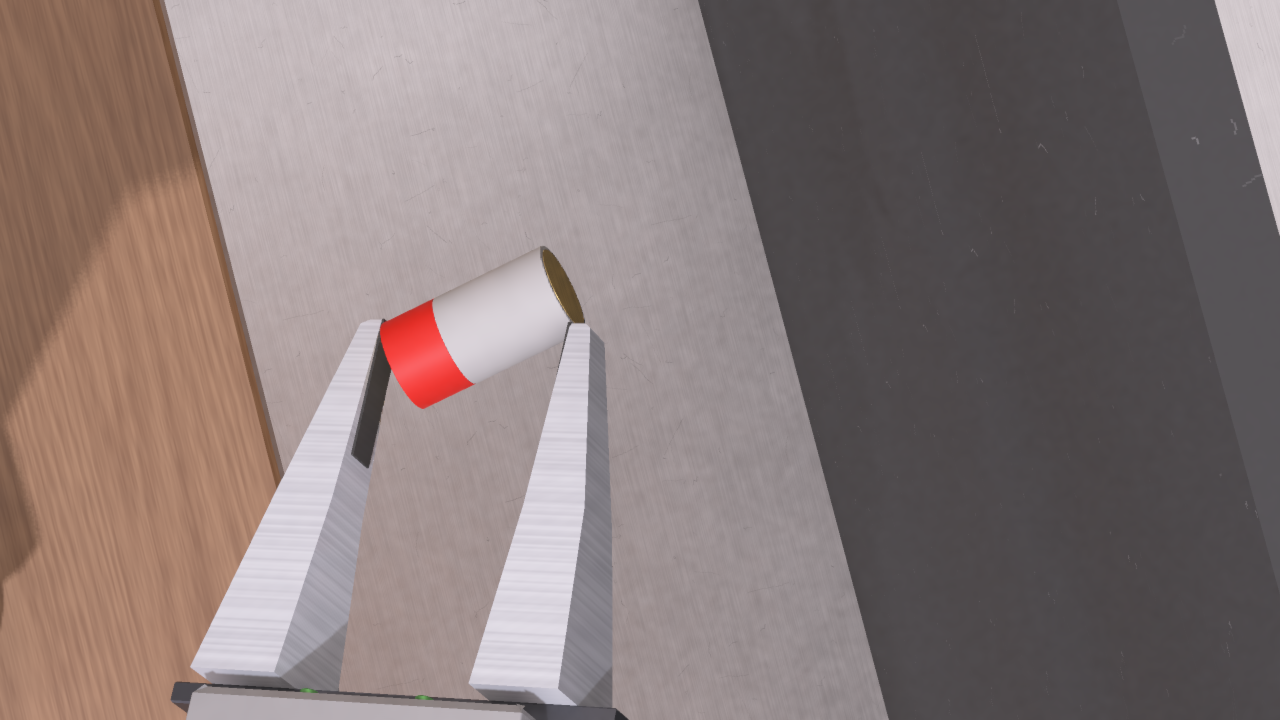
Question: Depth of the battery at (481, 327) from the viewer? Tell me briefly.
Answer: Maybe 118.8 centimetres.

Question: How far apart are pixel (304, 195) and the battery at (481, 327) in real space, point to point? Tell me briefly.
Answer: Close to 116.1 centimetres.

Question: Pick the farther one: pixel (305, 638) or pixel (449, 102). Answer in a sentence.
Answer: That would be pixel (449, 102).

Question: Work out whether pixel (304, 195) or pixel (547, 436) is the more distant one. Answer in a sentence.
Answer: Pixel (304, 195) is the farther one.

